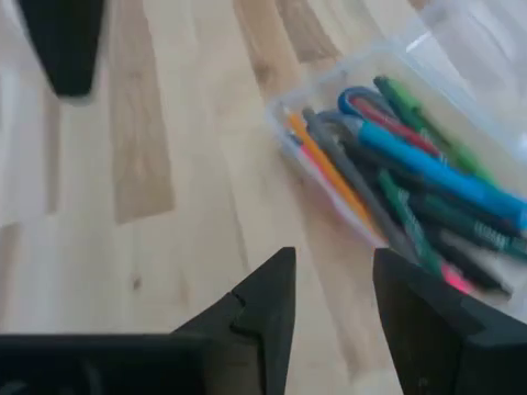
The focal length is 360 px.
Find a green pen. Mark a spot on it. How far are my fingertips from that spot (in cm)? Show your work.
Where the fingertips would meet: at (337, 261), depth ≈ 10.9 cm
Green pen: at (404, 103), depth ≈ 28.4 cm
Ahead = object depth − fingertip depth = 28.4 − 10.9 = 17.5 cm
Right of the fingertips ≈ 7.0 cm
Down from the fingertips ≈ -9.6 cm
Total distance = √(ahead² + right² + down²) = √(17.5² + 7.0² + (-9.6)²) = 21.2 cm
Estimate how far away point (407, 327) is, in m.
0.080
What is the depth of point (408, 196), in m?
0.244
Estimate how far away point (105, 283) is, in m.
0.245
